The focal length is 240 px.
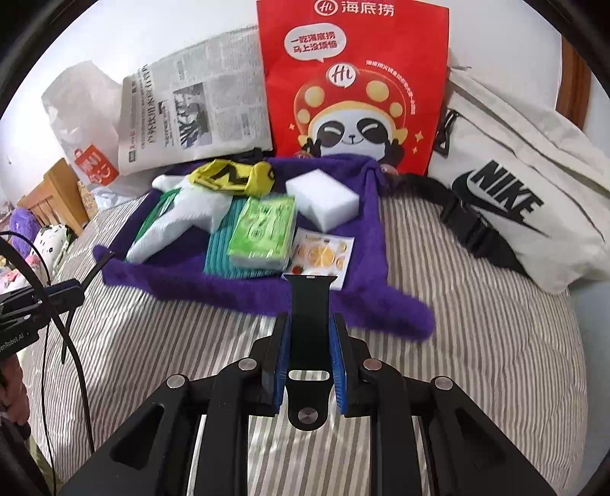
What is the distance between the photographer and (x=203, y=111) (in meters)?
0.271

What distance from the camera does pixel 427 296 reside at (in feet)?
0.675

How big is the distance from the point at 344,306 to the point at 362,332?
34mm

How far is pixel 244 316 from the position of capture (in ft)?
0.674

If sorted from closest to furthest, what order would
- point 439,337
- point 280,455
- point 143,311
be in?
point 280,455, point 439,337, point 143,311

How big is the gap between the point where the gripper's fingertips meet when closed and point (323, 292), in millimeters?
19

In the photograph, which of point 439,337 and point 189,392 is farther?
point 439,337

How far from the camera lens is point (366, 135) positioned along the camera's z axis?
26.8 cm

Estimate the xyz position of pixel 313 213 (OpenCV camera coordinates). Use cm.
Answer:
(0.4, -5.0, 25.3)

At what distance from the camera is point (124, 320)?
0.204 m

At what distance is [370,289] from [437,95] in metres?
0.250

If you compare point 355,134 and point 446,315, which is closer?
point 446,315

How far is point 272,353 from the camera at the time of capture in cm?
8.4

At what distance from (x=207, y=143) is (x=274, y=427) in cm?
37.2

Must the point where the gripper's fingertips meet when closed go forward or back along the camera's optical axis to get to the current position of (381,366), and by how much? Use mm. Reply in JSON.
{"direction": "back", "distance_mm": 53}

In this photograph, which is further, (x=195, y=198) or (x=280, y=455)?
(x=195, y=198)

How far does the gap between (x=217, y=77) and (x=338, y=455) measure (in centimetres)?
43.3

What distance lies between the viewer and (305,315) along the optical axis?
12.5 centimetres

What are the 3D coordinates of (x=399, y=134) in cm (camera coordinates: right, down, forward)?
(11.6, -16.2, 25.7)

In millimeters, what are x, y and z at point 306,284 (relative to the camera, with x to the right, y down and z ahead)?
(-2, 14, 134)

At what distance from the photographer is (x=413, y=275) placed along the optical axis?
221mm

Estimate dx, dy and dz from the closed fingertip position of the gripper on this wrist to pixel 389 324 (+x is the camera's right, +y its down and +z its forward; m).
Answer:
(0.064, 0.017, 0.050)

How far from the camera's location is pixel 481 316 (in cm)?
18.4

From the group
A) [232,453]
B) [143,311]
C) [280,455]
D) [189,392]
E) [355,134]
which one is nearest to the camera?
[232,453]

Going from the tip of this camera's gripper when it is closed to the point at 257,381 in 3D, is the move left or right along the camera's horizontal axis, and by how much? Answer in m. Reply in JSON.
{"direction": "left", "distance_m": 0.019}

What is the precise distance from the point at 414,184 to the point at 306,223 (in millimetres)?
165

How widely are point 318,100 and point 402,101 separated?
0.105 metres
